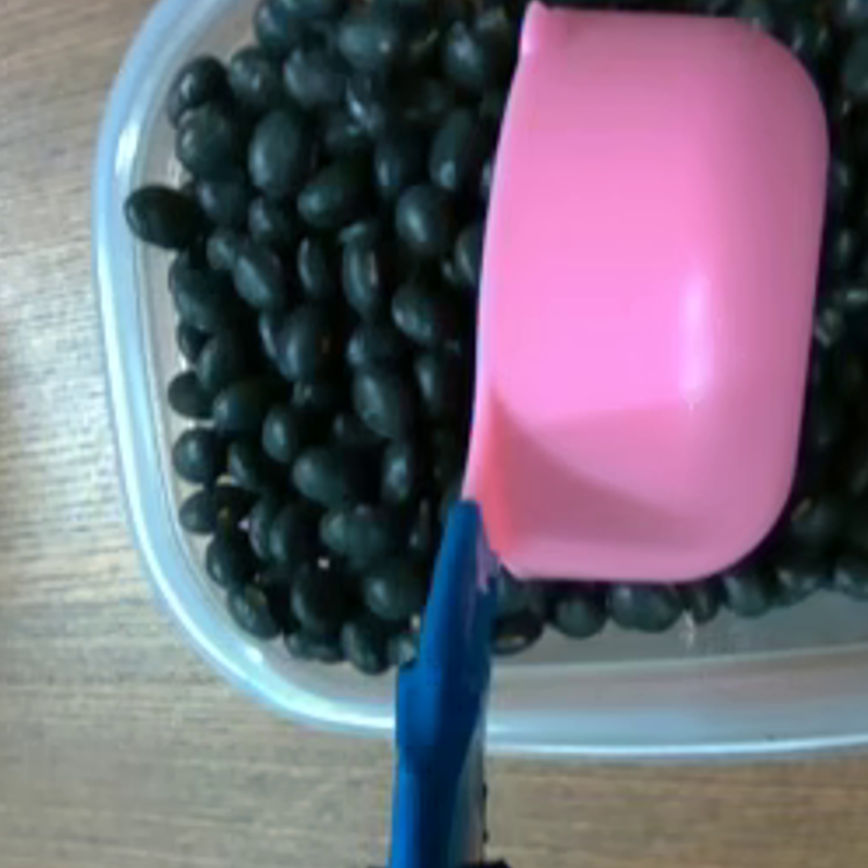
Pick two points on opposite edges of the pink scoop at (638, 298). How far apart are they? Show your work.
True span ≈ 3.7 cm
Edge pixels: (485, 284), (809, 314)
Span in the image = √((809 - 485)² + (314 - 284)²) = 325 px
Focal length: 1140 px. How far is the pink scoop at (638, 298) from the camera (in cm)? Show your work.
Depth = focal length · true span / span in the image = 1140 · 3.7 / 325 = 13.0 cm
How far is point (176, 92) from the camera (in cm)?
15.9
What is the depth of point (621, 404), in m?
0.130
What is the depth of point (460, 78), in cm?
15.5
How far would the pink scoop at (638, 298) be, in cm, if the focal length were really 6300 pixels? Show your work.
Depth = focal length · true span / span in the image = 6300 · 3.7 / 325 = 71.7 cm
